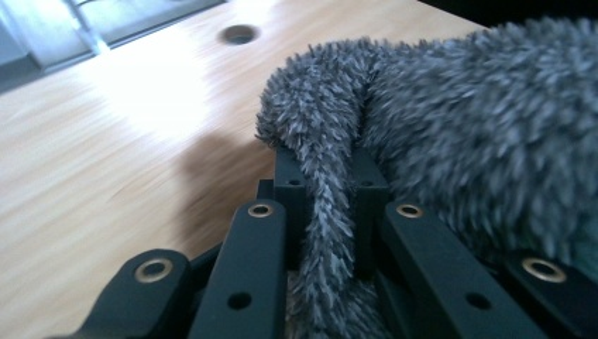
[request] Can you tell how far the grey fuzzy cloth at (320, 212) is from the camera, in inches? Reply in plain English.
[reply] It's about 3.3 inches away.
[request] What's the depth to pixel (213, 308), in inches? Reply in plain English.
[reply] I'd say 1.9 inches.
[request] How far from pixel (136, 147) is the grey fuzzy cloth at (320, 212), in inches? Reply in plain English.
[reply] Roughly 10.2 inches.
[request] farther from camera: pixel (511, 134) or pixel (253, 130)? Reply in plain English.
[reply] Pixel (253, 130) is further away.
